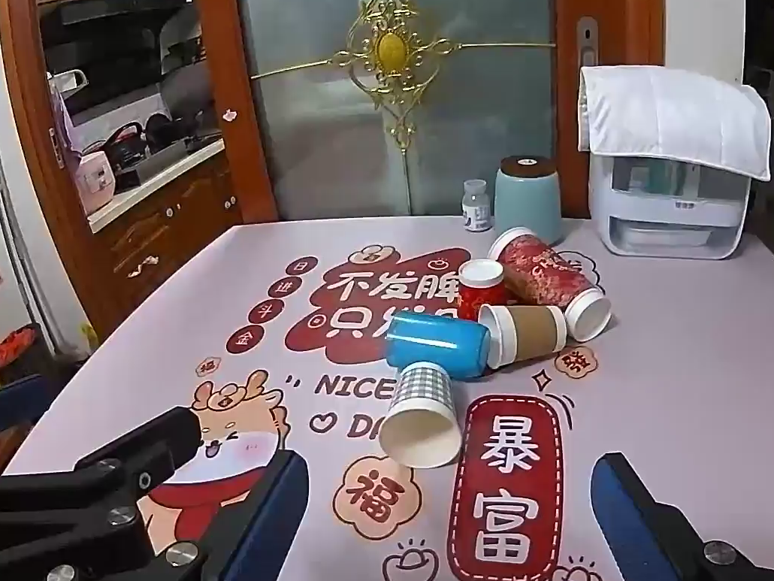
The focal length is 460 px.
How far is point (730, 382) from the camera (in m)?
0.469
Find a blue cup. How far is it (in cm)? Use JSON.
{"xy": [456, 345], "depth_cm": 47.9}
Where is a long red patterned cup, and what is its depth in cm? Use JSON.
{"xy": [539, 273], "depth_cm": 55.3}
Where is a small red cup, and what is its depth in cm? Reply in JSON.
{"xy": [481, 277], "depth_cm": 53.3}
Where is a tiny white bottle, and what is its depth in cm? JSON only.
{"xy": [476, 206], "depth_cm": 78.1}
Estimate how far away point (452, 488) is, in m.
0.401
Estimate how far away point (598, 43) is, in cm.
64.7
